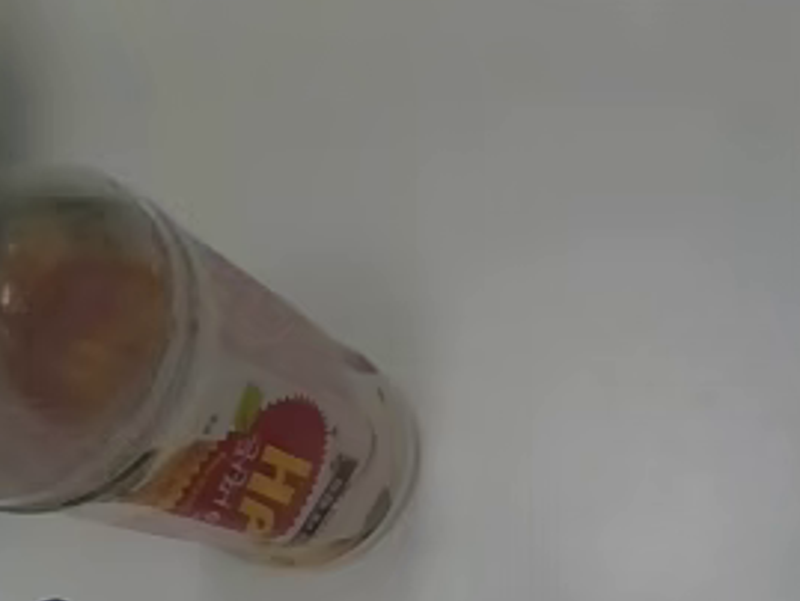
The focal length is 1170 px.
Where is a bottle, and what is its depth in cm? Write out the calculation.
Pixel: (117, 382)
Endpoints: (77, 508), (138, 196)
Size in pixels = sqrt((138 - 77)**2 + (508 - 196)**2) = 318 px
True size ~ 6.0 cm
Distance from the camera = focal length * true size / size in pixels = 1170 * 6.0 / 318 = 22.1 cm
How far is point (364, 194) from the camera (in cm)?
38.2
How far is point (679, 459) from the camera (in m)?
0.34
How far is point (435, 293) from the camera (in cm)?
36.7
